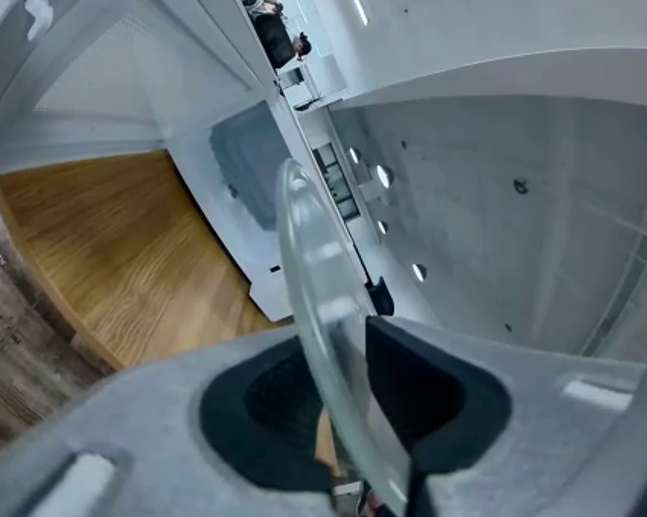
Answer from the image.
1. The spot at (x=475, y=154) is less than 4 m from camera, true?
yes
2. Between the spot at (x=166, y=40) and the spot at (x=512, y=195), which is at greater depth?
The farther one is the spot at (x=512, y=195).
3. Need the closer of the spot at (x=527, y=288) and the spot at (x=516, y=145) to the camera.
The closer one is the spot at (x=516, y=145).
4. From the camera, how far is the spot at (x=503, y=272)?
3.14 m, roughly.
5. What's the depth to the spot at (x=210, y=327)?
0.36 m or so.
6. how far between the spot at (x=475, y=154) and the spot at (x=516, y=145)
Roughly 0.69 m.
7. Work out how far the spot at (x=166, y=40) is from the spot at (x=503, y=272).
Best guess: 4.31 m.
